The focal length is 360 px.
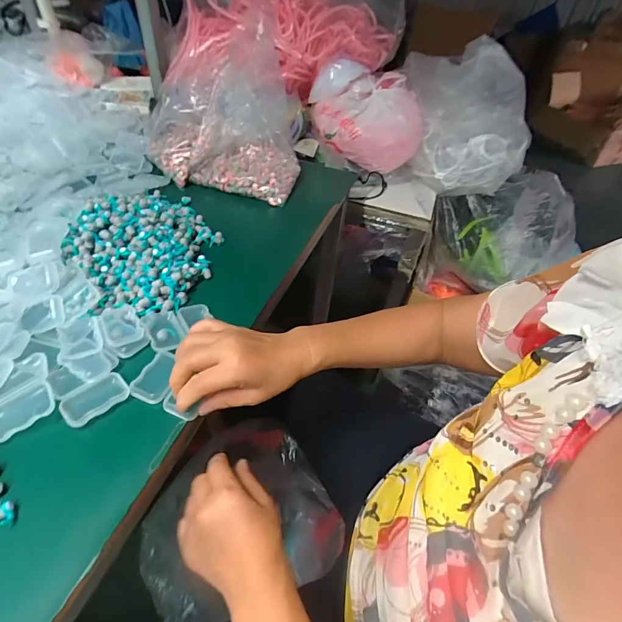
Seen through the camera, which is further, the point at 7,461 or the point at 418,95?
the point at 418,95

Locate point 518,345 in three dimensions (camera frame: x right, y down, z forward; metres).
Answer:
(0.164, 0.027, 0.282)

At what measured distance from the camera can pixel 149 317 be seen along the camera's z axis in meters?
0.416

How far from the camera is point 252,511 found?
307mm

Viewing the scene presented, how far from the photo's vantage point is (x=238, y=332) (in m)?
0.346

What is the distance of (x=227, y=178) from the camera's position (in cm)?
64.1

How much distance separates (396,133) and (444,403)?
0.622 m

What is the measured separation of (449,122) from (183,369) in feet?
2.844

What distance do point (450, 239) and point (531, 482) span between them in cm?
75.4

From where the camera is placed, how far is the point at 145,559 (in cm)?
74.0

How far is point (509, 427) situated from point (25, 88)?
95.3 centimetres

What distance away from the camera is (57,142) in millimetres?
649

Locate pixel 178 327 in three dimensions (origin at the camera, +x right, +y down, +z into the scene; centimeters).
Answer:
(-15.1, 1.9, 41.1)

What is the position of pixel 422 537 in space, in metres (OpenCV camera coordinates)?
(0.089, 0.181, 0.286)

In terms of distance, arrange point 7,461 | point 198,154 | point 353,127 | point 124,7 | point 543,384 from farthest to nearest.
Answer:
point 124,7 → point 353,127 → point 198,154 → point 7,461 → point 543,384

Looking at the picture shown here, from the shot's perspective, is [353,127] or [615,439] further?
[353,127]

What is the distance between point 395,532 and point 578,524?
17.7 centimetres

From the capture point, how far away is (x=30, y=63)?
0.688 metres

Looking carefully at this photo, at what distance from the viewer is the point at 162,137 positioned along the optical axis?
0.713 meters

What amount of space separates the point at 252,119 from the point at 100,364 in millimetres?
538

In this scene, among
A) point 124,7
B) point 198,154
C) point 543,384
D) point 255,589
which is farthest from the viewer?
point 124,7

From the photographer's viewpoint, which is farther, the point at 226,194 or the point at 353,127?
the point at 353,127

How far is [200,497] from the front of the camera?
0.317 metres
